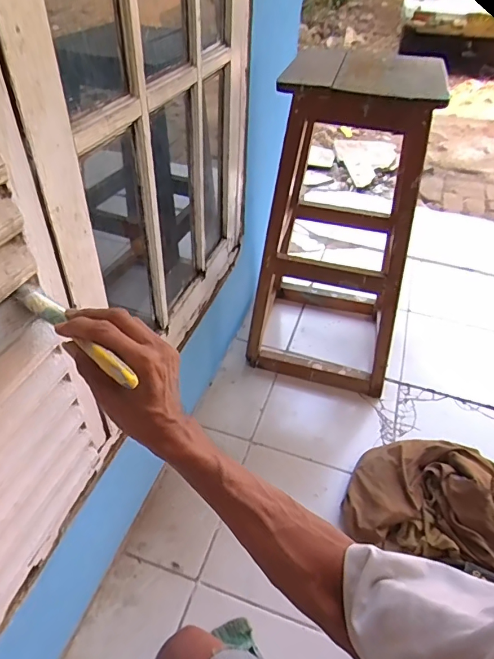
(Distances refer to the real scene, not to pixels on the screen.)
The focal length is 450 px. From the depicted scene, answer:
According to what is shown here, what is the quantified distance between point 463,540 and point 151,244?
0.80 m

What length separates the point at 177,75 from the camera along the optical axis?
0.66 meters

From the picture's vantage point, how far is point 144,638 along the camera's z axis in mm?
758

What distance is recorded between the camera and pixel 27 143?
411mm

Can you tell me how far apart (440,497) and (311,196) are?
1.54 meters

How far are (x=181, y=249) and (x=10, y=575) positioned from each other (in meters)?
0.79

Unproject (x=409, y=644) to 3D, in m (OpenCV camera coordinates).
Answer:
(0.110, 0.214, 0.304)

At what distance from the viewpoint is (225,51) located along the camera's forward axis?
826mm

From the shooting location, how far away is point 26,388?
19.20 inches

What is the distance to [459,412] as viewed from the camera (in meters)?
1.15

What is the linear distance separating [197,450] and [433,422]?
0.93m

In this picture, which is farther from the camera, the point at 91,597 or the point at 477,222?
the point at 477,222

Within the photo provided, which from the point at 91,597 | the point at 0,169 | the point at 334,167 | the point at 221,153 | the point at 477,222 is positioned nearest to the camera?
the point at 0,169

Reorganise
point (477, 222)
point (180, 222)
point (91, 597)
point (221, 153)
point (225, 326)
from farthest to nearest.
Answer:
point (477, 222), point (225, 326), point (180, 222), point (221, 153), point (91, 597)

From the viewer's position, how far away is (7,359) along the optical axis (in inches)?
17.63

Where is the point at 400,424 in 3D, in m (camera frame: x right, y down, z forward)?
(0.387, 0.238, 1.127)

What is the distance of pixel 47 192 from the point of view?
448mm

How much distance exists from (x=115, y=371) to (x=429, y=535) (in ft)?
2.59

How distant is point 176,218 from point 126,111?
55.6 cm

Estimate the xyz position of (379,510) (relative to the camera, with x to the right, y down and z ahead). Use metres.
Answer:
(0.260, 0.357, 0.882)

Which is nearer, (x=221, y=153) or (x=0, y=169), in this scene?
(x=0, y=169)

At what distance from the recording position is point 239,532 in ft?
1.32

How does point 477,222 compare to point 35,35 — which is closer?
point 35,35
